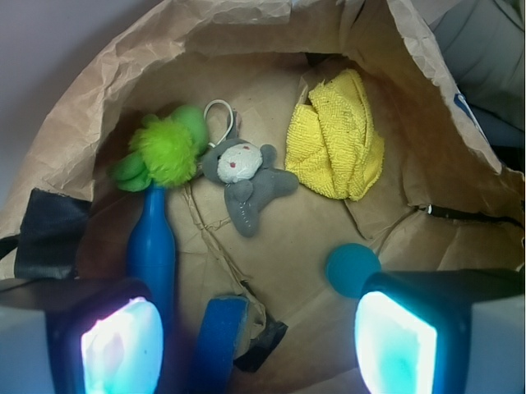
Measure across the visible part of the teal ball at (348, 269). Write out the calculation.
Real span ≈ 3.9 cm
Edge pixels: (334, 288), (366, 247)
Span in pixels = √((366 - 334)² + (288 - 247)²) = 52 px
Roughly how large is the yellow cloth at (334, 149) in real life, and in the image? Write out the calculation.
Real span ≈ 9.4 cm
Edge pixels: (332, 198), (339, 73)
Span in pixels = √((339 - 332)² + (198 - 73)²) = 125 px
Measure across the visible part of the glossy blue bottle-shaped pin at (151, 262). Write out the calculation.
Real span ≈ 3.2 cm
Edge pixels: (126, 262), (176, 262)
Span in pixels = 176 - 126 = 50 px
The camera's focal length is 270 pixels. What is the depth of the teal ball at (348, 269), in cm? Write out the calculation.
Distance = focal length · real span / span in pixels = 270 · 3.9 / 52 = 20.2 cm
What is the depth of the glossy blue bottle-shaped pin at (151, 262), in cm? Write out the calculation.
Distance = focal length · real span / span in pixels = 270 · 3.2 / 50 = 17.3 cm
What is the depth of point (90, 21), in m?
0.19
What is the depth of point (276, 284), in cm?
21.7
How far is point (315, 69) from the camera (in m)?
0.22
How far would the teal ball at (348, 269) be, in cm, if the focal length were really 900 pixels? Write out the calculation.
Distance = focal length · real span / span in pixels = 900 · 3.9 / 52 = 67.5 cm
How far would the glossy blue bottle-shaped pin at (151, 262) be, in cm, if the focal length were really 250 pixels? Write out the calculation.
Distance = focal length · real span / span in pixels = 250 · 3.2 / 50 = 16.0 cm
